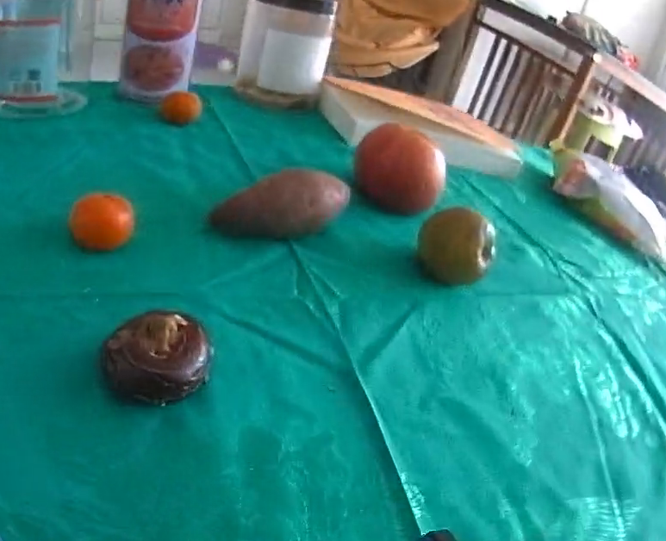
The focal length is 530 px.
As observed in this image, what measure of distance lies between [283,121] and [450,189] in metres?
0.157

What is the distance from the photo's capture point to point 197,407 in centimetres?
19.6

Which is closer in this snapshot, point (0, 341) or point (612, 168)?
point (0, 341)

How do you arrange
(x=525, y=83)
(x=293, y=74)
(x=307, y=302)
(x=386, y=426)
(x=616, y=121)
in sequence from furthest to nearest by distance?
(x=525, y=83)
(x=616, y=121)
(x=293, y=74)
(x=307, y=302)
(x=386, y=426)

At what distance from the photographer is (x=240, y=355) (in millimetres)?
226

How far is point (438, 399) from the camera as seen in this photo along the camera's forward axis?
24.6 cm

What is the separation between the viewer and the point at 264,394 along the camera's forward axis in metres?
0.213

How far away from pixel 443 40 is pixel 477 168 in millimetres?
2173

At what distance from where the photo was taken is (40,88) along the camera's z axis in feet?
1.141

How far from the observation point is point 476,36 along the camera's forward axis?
7.391ft

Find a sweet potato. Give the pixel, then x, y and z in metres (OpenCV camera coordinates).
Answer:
(282, 203), at (-0.026, -0.036, 0.288)

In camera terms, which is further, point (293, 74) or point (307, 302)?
point (293, 74)

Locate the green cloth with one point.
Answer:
[213,505]

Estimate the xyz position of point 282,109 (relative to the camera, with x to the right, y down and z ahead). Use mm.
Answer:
(-42, -153, 488)

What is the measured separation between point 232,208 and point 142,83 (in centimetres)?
20.5

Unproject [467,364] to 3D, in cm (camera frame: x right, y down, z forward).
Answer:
(7.2, 4.7, 27.4)

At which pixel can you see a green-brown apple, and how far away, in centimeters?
(456, 245), 30.8 centimeters

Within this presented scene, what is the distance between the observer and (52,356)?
0.192 metres

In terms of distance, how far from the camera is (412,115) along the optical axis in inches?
20.14

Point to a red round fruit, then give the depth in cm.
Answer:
[400, 166], 35.8 cm

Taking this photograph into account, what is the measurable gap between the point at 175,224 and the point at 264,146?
147mm

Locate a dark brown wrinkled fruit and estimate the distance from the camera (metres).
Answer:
(157, 357), 0.184 metres

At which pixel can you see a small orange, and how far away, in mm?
[180, 108], 397 mm
